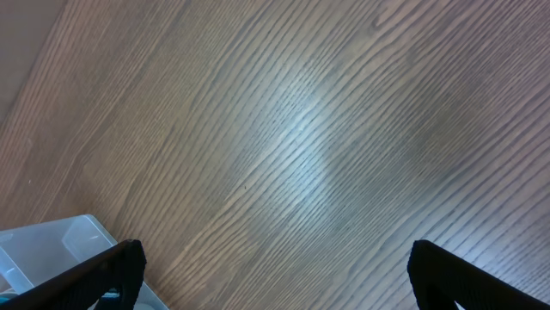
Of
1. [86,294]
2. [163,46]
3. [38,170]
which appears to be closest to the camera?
[86,294]

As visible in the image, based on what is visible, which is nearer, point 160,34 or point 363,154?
point 363,154

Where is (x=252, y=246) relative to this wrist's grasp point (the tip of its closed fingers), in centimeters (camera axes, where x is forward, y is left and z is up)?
(26.6, 2.6, -8.5)

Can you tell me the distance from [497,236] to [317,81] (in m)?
0.245

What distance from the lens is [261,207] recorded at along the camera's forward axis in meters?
0.352

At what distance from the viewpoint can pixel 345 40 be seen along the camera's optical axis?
30.7 cm

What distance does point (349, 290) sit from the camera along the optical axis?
12.90 inches

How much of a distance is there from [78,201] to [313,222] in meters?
0.379

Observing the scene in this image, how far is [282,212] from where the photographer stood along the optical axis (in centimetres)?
34.5

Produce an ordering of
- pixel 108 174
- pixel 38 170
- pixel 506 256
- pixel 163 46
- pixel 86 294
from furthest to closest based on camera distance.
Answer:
pixel 38 170 → pixel 108 174 → pixel 163 46 → pixel 506 256 → pixel 86 294

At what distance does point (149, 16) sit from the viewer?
0.379 m

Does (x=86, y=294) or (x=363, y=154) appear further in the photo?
(x=363, y=154)

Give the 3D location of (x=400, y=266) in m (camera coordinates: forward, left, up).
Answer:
(0.309, -0.143, -0.125)

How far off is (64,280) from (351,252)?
0.307 metres

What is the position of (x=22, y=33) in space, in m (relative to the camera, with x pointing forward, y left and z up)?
(0.438, 0.396, 0.191)

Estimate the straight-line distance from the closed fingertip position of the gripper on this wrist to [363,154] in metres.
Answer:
0.241

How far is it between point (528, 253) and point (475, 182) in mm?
83

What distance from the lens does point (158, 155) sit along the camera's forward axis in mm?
392

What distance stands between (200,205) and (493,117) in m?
0.349

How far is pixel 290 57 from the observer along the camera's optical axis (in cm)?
32.7

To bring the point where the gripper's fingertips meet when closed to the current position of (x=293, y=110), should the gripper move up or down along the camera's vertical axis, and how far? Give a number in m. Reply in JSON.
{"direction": "up", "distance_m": 0.086}

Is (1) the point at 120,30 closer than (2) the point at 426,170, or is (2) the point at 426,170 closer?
(2) the point at 426,170

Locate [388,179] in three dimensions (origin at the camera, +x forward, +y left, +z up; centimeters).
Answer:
(30.5, -12.8, -2.8)

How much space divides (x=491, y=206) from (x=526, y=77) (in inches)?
5.05

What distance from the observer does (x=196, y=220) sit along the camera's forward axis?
38.2cm

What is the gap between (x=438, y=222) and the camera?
294 mm

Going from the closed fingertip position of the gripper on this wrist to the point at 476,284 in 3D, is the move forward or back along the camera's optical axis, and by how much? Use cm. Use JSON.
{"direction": "back", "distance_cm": 3.0}
